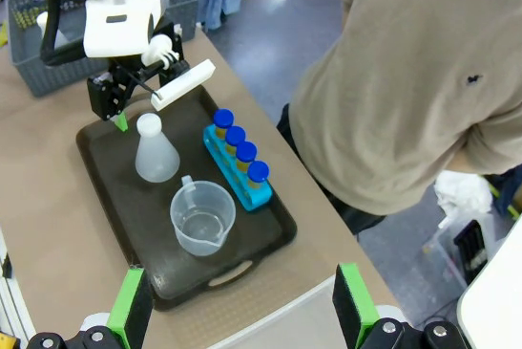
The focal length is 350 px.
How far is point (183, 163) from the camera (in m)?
0.658
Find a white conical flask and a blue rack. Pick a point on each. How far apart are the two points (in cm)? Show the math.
White conical flask: at (156, 160), depth ~ 58.4 cm
Blue rack: at (252, 198), depth ~ 58.3 cm
Difference in the image plane ~ 17.5 cm
Depth difference = 58.4 - 58.3 = 0.1 cm
Straight-line distance = sqrt(difference in the image plane**2 + depth difference**2) = sqrt(17.5**2 + 0.1**2) = 17.5 cm
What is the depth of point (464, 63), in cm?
35.6
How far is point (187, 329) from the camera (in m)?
0.530
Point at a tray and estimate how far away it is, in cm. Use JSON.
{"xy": [135, 203], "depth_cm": 61.3}
